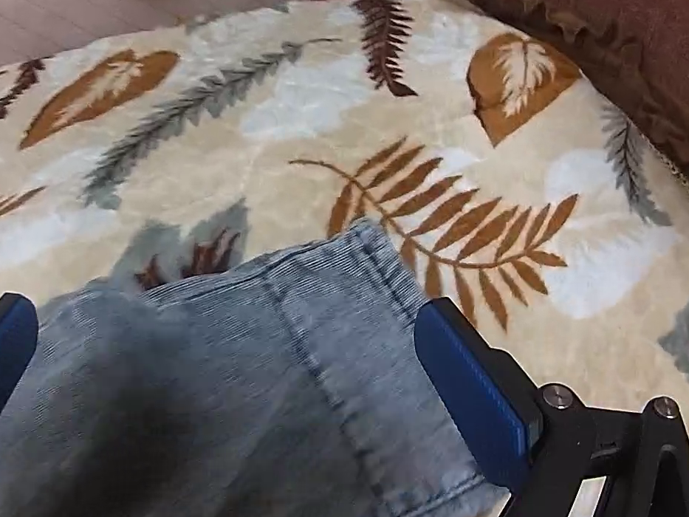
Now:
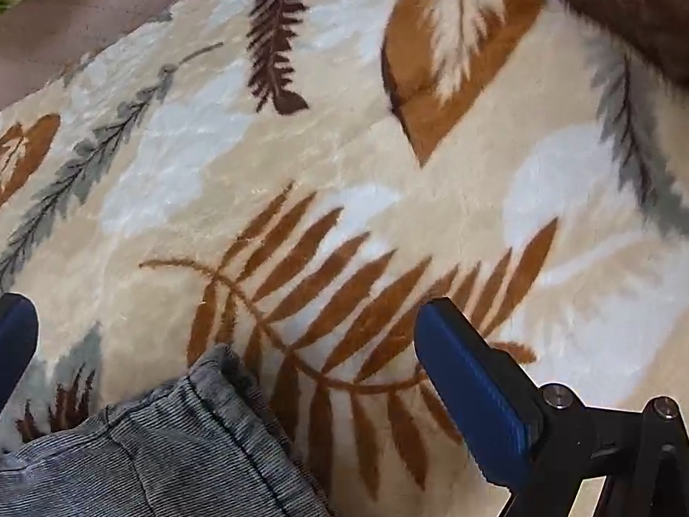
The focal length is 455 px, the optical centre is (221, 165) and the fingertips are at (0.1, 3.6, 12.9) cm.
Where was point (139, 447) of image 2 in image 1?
[289, 289]
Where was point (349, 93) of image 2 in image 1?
[446, 94]
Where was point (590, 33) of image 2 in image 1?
[606, 103]
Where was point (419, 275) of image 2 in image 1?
[494, 206]
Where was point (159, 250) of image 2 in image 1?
[309, 154]
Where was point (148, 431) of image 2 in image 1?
[309, 270]
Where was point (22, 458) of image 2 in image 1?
[154, 299]
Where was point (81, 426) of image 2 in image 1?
[230, 271]
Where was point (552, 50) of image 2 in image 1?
[581, 104]
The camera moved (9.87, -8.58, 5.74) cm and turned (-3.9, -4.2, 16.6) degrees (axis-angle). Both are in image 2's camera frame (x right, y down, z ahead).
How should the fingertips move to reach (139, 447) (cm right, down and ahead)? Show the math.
In image 1: (289, 289)
Lens distortion: too large to triangulate
Depth by eye ≈ 16.0 cm
Right of the camera ≈ -3.4 cm
Down from the camera ≈ 11.7 cm
From the fingertips = (right, down, depth) − fingertips = (-3.4, 11.7, 16.0) − (0.1, 3.6, 12.9) = (-3.5, 8.1, 3.1) cm
Would closing now pinch that exact spot? no
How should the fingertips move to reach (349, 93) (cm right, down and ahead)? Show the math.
In image 1: (446, 94)
Lens distortion: too large to triangulate
Depth by eye ≈ 24.4 cm
Right of the camera ≈ 7.1 cm
Down from the camera ≈ -4.0 cm
From the fingertips = (right, down, depth) − fingertips = (7.1, -4.0, 24.4) − (0.1, 3.6, 12.9) = (7.0, -7.6, 11.5) cm
Would closing now pinch that exact spot? no
